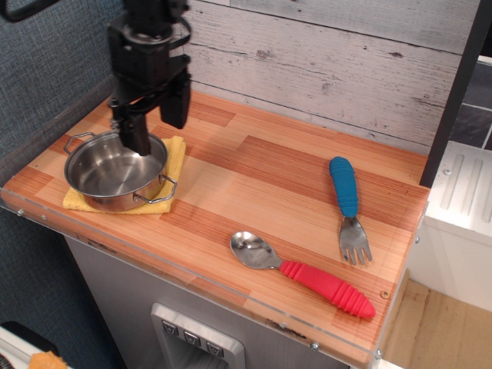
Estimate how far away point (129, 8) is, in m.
0.36
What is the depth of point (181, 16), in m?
0.38
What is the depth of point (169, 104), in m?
0.46
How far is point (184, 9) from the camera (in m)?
0.39
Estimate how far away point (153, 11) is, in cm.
35.7
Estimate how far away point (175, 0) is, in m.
0.36
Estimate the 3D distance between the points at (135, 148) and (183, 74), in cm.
8.4
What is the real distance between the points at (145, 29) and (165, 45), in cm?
2.5
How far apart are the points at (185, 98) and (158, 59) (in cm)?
6.4
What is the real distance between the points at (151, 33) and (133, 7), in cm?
2.3
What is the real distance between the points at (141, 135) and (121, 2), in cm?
10.9
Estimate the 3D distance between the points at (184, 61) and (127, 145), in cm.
9.5
